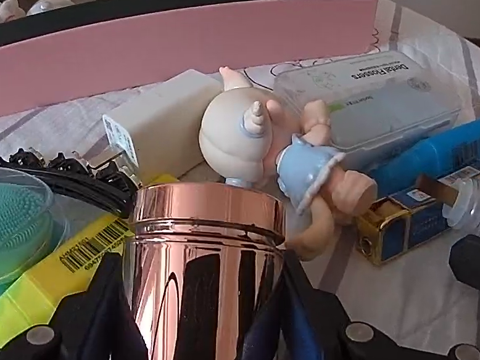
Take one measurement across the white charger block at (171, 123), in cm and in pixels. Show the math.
Physical size: about 3.9 cm
Endpoints: (151, 89), (196, 164)
Size in the image = sqrt((196 - 151)^2 + (164 - 89)^2) = 87 px
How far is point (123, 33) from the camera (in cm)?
21.2
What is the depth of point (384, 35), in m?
0.282
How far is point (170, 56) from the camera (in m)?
0.229
